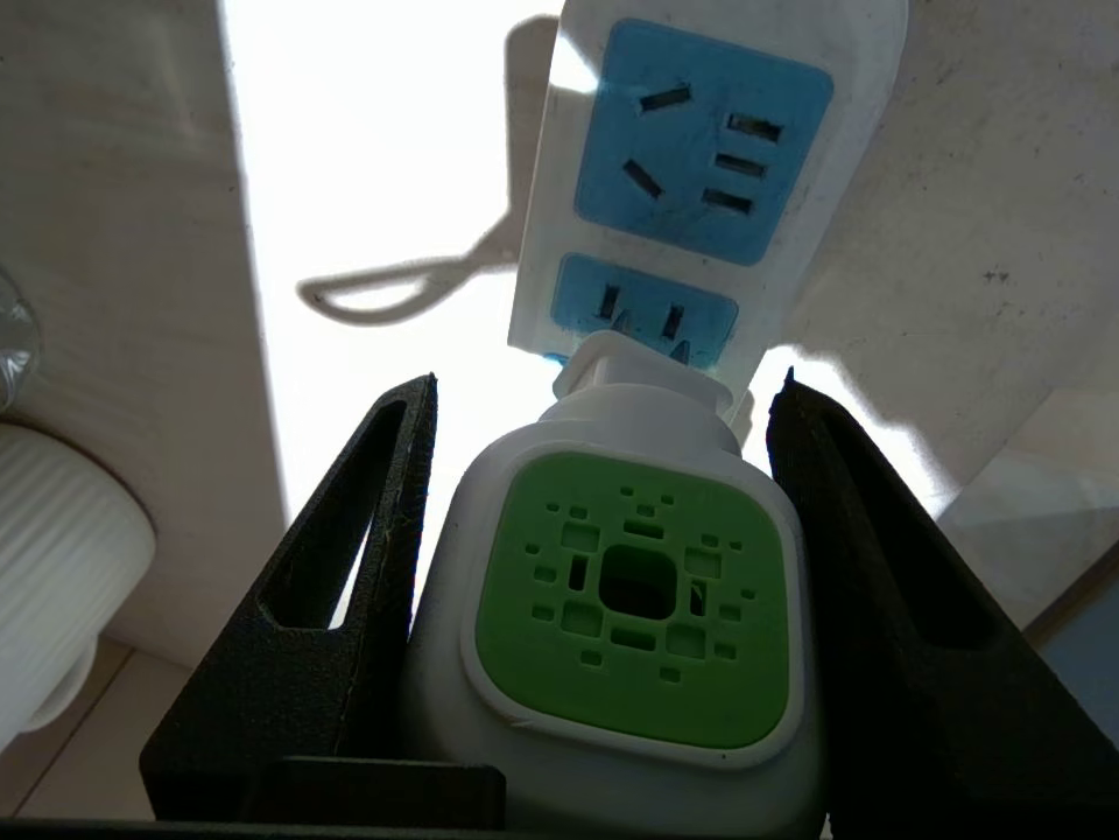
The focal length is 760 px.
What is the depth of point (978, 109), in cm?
13.4
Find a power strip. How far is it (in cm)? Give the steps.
Position in the image: (718, 97)
Opposite edges: (540, 144), (836, 205)
Span in pixels = √((836 − 540)² + (205 − 144)²) = 302 px
Physical span ≈ 5.1 cm
Distance from the camera = focal length × physical span ÷ span in pixels = 760 × 5.1 ÷ 302 = 12.8 cm
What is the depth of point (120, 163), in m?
0.197
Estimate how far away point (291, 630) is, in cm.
7.8
